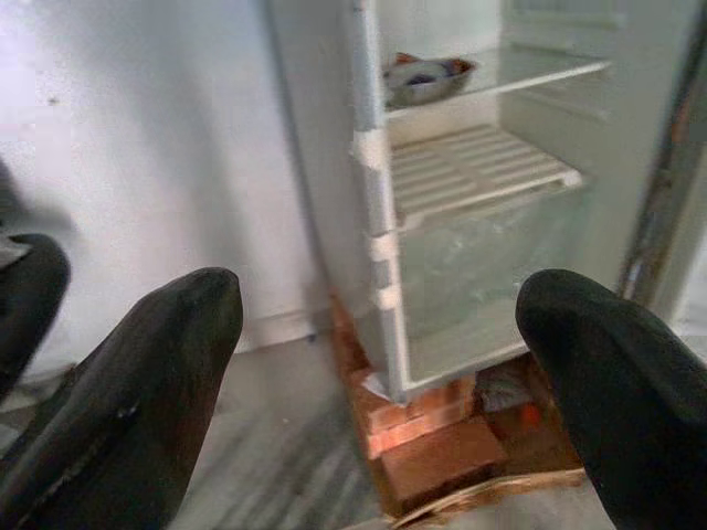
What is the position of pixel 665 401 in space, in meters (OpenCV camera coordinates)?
(0.043, 0.019, 0.061)

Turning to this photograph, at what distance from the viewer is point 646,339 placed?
6.9 centimetres

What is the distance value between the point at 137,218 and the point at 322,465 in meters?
0.60

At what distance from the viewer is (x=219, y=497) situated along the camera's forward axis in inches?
32.81

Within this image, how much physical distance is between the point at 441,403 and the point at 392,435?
0.341ft

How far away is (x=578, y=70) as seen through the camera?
615mm

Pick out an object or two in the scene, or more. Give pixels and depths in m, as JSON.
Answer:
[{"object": "dish", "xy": [425, 77], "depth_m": 0.543}]

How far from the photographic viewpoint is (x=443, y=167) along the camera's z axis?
727mm

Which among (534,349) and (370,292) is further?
(370,292)

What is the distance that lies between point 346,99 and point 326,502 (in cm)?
69.6

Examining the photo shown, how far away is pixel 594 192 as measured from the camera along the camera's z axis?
2.224 ft

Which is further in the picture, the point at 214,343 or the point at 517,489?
the point at 517,489

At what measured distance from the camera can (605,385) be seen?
0.07 m

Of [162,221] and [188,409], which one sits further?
[162,221]

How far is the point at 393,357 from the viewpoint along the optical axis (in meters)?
0.63

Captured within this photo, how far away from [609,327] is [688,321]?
2.192 feet

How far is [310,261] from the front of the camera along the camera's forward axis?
3.405 feet

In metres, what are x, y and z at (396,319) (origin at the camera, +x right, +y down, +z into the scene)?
(0.057, 0.072, 0.592)
